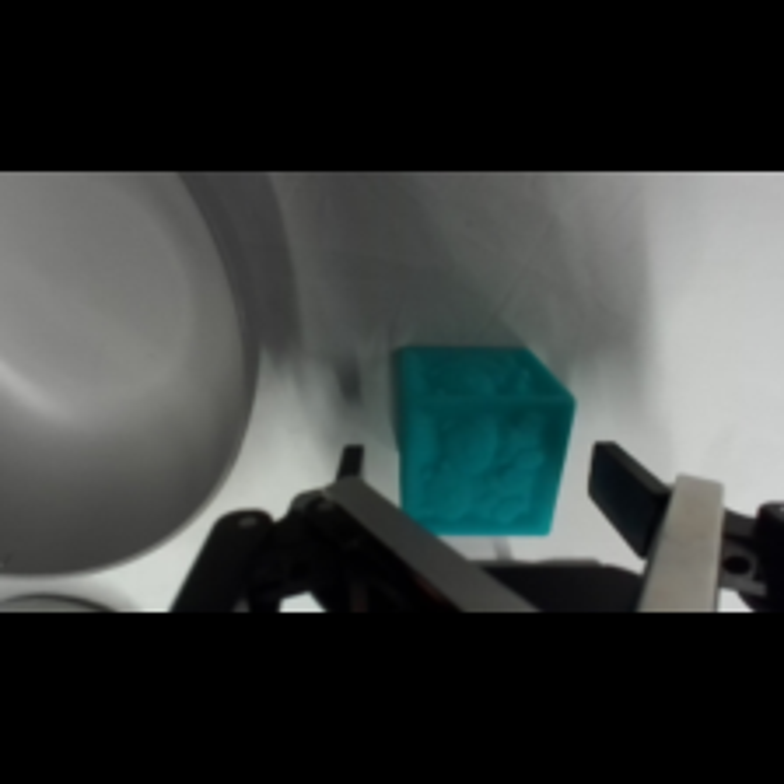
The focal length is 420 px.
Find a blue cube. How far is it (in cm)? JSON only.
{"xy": [481, 439], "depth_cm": 13.8}
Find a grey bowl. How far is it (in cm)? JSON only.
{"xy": [106, 376], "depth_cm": 17.6}
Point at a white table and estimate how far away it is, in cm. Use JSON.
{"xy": [701, 299], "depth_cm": 16.6}
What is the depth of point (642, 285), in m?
0.16
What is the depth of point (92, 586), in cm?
22.5
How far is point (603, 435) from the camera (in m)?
0.19
